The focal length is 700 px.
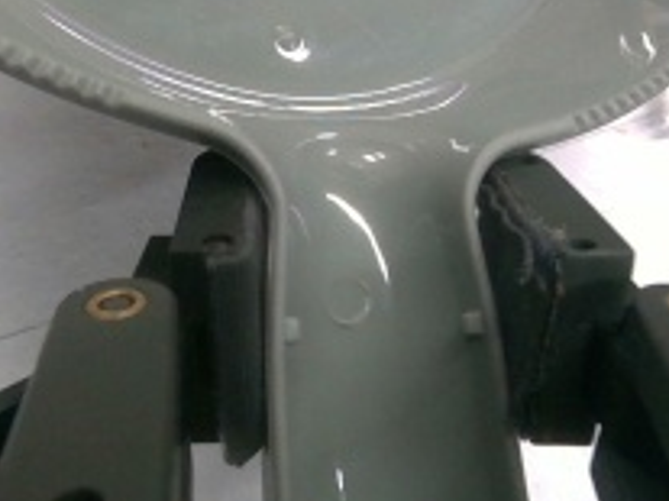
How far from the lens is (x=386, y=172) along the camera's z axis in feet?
0.332

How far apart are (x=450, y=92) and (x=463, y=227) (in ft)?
0.121

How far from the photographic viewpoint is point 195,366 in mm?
82

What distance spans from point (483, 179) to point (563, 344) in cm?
2.8

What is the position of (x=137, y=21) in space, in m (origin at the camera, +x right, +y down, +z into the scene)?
(-0.031, -0.036, 0.110)

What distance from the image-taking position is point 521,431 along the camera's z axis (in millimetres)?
86

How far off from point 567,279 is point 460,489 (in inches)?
1.08

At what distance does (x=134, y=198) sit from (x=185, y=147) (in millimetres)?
18

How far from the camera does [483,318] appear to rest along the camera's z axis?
0.090 m

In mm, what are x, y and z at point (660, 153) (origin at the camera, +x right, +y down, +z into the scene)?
(94, -28, 205)

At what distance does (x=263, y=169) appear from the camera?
0.094m

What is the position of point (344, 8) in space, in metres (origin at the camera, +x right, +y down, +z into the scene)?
(0.002, -0.042, 0.122)

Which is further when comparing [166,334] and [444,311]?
[444,311]

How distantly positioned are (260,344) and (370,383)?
1.5 centimetres

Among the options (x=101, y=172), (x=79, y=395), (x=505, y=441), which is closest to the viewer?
(x=79, y=395)

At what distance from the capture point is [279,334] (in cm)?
8.7

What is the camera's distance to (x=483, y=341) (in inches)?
3.53

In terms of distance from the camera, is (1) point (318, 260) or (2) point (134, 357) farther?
(1) point (318, 260)

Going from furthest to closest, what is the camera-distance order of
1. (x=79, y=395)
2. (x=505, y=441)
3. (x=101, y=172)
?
(x=101, y=172), (x=505, y=441), (x=79, y=395)

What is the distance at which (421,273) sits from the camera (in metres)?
0.095

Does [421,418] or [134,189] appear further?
[134,189]

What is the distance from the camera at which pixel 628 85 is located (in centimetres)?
11.2

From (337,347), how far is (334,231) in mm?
17
